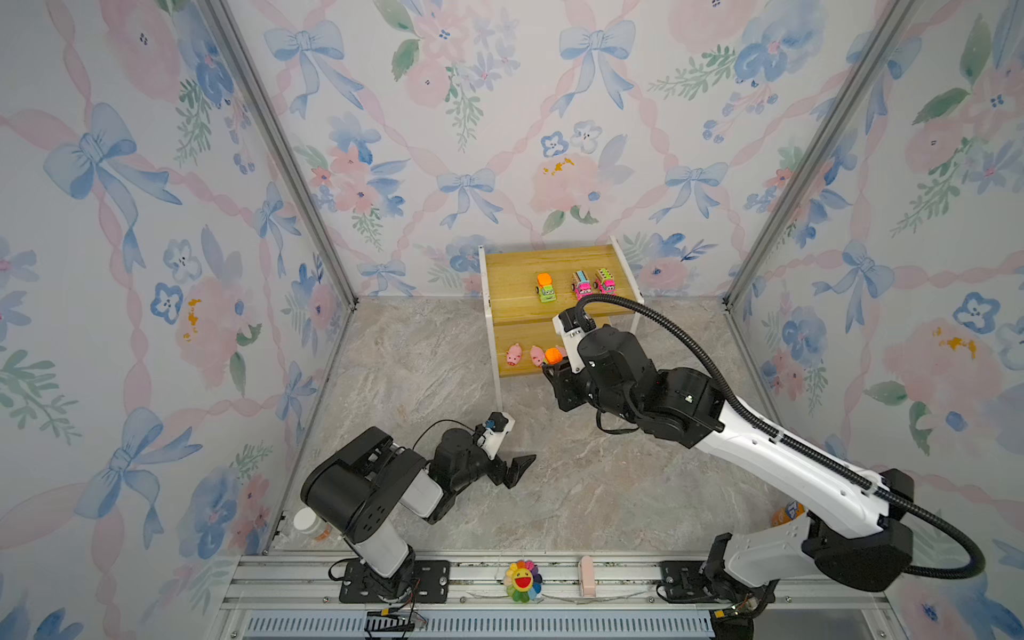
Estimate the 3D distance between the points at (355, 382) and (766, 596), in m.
1.01
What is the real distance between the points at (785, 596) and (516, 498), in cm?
53.1
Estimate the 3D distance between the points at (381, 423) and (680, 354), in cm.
80.7
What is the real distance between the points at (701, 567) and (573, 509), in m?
0.26
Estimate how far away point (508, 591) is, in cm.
74.1
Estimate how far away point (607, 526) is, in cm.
82.2
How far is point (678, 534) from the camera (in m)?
0.81
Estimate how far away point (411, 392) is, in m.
1.03
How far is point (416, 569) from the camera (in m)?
0.77
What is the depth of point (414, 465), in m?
0.52
